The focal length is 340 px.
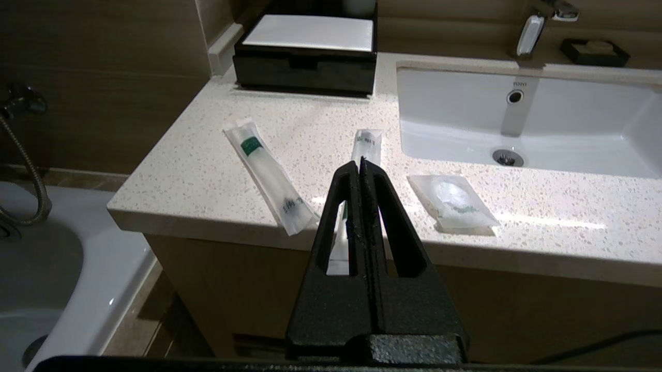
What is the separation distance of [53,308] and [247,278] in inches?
30.50

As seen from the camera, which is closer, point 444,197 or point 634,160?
point 444,197

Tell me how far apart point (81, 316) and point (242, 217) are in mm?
352

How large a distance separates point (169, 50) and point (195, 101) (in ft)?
0.372

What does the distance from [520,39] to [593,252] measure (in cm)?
47.6

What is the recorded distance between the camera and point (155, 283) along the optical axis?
556 mm

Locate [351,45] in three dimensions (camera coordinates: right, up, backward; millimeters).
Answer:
(31, 214, -497)

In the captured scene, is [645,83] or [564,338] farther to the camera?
[645,83]

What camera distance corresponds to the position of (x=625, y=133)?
0.642 metres

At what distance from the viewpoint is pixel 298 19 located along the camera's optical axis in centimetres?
57.3

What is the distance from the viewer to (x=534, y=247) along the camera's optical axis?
0.314m

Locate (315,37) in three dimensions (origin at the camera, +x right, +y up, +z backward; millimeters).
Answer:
(-23, 233, -514)

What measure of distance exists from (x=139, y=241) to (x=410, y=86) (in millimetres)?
565

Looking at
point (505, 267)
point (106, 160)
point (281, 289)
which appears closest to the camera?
point (505, 267)

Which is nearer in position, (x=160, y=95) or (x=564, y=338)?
(x=564, y=338)

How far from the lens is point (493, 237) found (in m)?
0.322

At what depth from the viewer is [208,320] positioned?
0.568 meters

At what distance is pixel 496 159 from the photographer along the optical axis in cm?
62.9

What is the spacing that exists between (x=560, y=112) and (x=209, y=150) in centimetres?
63.5

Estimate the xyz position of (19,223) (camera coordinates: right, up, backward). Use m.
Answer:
(-0.601, -0.066, -0.647)

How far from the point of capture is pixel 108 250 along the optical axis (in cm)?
57.0

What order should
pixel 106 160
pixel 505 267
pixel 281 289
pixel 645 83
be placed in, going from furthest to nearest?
pixel 106 160
pixel 645 83
pixel 281 289
pixel 505 267

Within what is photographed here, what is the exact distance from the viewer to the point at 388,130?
1.491ft
